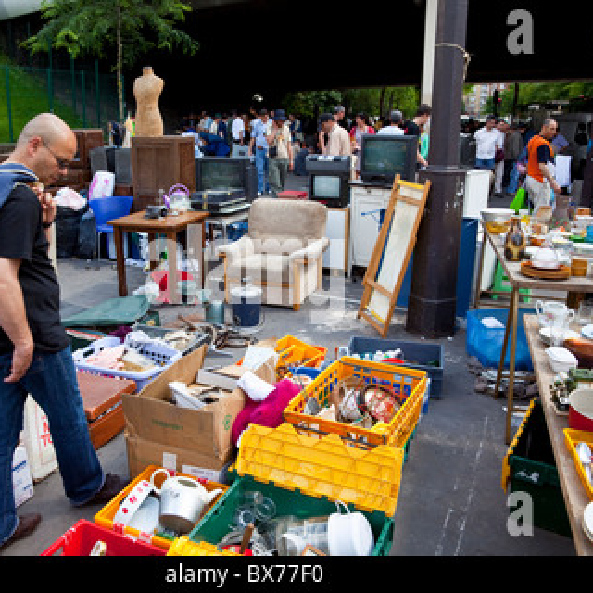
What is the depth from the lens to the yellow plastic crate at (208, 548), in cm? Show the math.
Edge pixels: (169, 547), (240, 548)
Real size across the line of sight ≈ 26.8 cm
Apparent size = √((240 - 169)² + (548 - 547)²) = 71 px
Focal length ≈ 580 px
Distance = focal length × real size / apparent size = 580 × 26.8 / 71 = 218.9 cm
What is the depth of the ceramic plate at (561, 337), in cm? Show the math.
Edge pixels: (538, 334), (580, 337)
Real size across the line of sight ≈ 22.0 cm
Apparent size = √((580 - 538)² + (337 - 334)²) = 42 px
Distance = focal length × real size / apparent size = 580 × 22.0 / 42 = 303.8 cm
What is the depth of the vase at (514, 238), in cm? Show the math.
Edge pixels: (514, 215), (514, 261)
Real size across the line of sight ≈ 32.2 cm
Apparent size = 261 - 215 = 46 px
Distance = focal length × real size / apparent size = 580 × 32.2 / 46 = 406.0 cm
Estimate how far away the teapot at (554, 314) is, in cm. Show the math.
Edge pixels: (536, 313), (574, 315)
Real size across the line of sight ≈ 21.2 cm
Apparent size = √((574 - 536)² + (315 - 313)²) = 38 px
Distance = focal length × real size / apparent size = 580 × 21.2 / 38 = 323.6 cm
